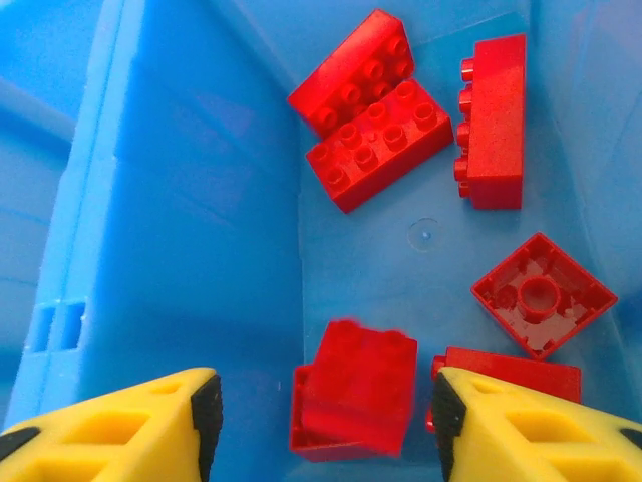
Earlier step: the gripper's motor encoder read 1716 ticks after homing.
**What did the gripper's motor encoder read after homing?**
1716 ticks

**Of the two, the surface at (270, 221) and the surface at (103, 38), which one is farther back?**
surface at (270, 221)

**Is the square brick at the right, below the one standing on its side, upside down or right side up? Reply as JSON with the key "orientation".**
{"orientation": "upside down"}

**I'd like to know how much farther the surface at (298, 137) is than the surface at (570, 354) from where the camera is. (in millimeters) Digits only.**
77

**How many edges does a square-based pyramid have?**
Eight edges

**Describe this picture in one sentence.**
A gripper with yellow and black fingers reaches into a blue plastic bin holding several red toy building bricks.

